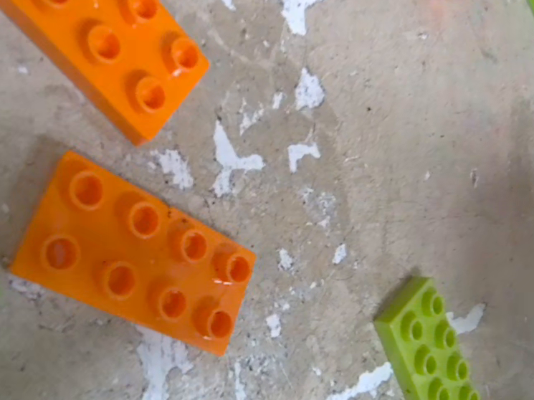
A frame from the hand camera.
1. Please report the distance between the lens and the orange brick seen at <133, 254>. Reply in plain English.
The picture puts the orange brick seen at <133, 254> at a depth of 12.9 cm.
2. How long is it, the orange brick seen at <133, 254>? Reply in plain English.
The longest visible dimension of the orange brick seen at <133, 254> is 6.3 cm.
